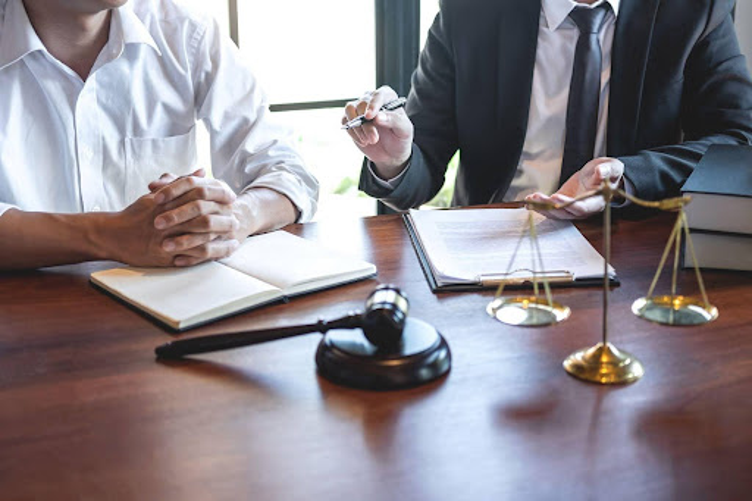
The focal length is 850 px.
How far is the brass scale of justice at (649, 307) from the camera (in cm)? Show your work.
Opposite edges: (485, 308), (717, 308)
Actual size ≈ 28.6 cm
Apparent size = 717 - 485 = 232 px
Distance = focal length · actual size / apparent size = 850 · 28.6 / 232 = 104.8 cm
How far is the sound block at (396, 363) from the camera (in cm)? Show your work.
Opposite edges: (316, 368), (448, 346)
Actual size ≈ 15.9 cm
Apparent size = √((448 - 316)² + (368 - 346)²) = 134 px
Distance = focal length · actual size / apparent size = 850 · 15.9 / 134 = 100.9 cm
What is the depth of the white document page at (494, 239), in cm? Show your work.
Opposite edges: (418, 257), (599, 252)
Actual size ≈ 31.2 cm
Apparent size = √((599 - 418)² + (257 - 252)²) = 181 px
Distance = focal length · actual size / apparent size = 850 · 31.2 / 181 = 146.5 cm
